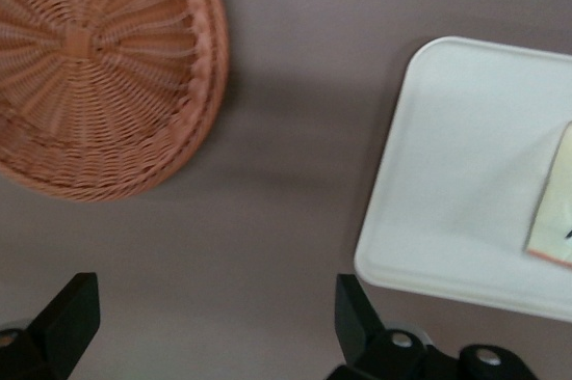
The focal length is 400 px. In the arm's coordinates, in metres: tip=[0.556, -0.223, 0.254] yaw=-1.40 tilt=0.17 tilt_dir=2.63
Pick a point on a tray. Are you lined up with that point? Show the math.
Tray: pixel (456, 177)
Where the gripper would land: (264, 127)
Offset right in the picture ≈ 0.193 m
Offset up in the picture ≈ -0.047 m
Picture right, in the arm's axes = (cos(yaw), sin(yaw)) = (cos(-1.40), sin(-1.40)) = (0.170, -0.985)
Picture up, in the arm's axes = (-sin(yaw), cos(yaw)) = (0.985, 0.170)
Move = offset right × picture right + offset up × picture up = 0.193 × (0.170, -0.985) + (-0.047) × (0.985, 0.170) = (-0.013, -0.198) m
Goal = tip + move = (0.556, -0.223) + (-0.013, -0.198) = (0.543, -0.421) m
Length of the move = √((-0.013)² + (-0.198)²) = 0.198 m
Lined up (within 0.02 m)? 0.198 ≥ 0.02, so no
